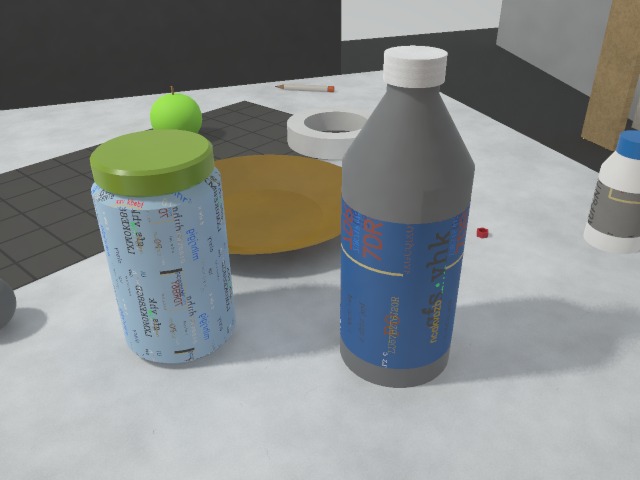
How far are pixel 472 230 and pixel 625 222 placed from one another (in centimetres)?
11.8

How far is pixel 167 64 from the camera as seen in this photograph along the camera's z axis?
1.119m

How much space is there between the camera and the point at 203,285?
33.4cm

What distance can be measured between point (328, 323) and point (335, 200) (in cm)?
16.6

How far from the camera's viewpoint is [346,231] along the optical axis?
0.310 meters

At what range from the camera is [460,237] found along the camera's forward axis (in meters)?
0.302

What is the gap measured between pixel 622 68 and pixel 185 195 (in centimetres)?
303.3

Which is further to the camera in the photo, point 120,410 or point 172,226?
point 120,410

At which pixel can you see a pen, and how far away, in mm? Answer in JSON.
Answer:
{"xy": [307, 87], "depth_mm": 871}

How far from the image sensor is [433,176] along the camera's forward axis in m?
0.274

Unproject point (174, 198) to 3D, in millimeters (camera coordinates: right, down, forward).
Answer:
(-77, -22, 302)

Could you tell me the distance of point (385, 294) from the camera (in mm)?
307

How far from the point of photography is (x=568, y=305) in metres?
0.407

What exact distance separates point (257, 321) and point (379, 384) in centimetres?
10.0

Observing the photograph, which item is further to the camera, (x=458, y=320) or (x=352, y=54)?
(x=352, y=54)

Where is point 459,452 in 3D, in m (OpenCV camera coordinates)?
(0.073, 0.111, 0.299)

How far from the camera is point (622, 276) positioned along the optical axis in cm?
43.8

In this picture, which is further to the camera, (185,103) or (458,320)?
(185,103)
